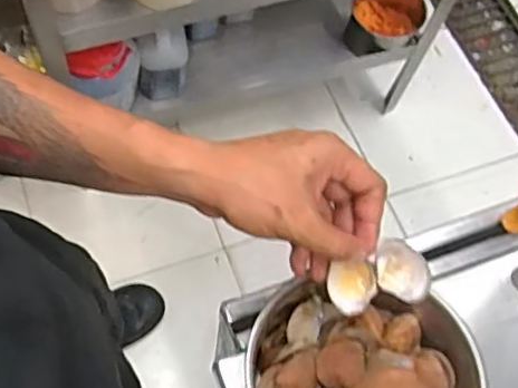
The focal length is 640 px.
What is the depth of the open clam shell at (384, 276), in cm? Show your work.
Opposite edges: (326, 277), (430, 277)
Actual span ≈ 7.0 cm
Span in the image = 430 - 326 = 104 px
Depth = focal length * actual span / span in the image = 640 * 7.0 / 104 = 43.1 cm
